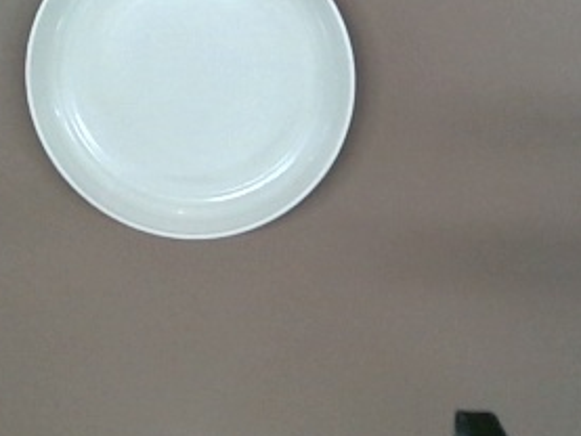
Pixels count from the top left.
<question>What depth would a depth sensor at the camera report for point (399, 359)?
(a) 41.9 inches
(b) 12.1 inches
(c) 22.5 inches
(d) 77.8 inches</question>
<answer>(c)</answer>
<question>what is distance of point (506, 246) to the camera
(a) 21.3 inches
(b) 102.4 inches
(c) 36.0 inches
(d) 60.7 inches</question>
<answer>(a)</answer>
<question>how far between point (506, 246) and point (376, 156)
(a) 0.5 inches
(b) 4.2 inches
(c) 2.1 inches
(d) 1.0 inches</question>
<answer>(b)</answer>
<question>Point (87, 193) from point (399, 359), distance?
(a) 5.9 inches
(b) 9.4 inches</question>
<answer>(b)</answer>
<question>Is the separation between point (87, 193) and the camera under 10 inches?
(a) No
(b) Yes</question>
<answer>(a)</answer>
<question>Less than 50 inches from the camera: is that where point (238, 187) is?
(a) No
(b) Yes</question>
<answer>(b)</answer>
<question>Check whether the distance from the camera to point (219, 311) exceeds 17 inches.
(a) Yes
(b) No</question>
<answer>(a)</answer>
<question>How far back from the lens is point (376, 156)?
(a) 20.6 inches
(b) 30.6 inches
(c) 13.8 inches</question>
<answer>(a)</answer>
